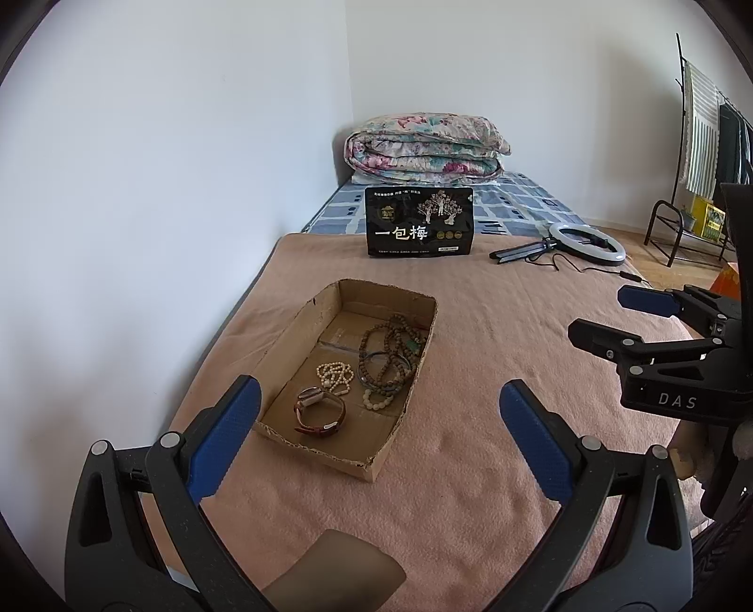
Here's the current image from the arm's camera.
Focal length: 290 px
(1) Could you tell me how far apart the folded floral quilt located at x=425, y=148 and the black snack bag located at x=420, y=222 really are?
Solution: about 28.7 in
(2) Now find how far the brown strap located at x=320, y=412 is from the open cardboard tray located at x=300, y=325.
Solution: about 4.9 in
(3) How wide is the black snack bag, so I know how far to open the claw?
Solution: about 6.1 in
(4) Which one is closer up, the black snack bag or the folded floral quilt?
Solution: the black snack bag
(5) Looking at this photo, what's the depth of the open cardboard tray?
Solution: about 15.3 in
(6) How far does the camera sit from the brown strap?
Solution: about 12.7 in
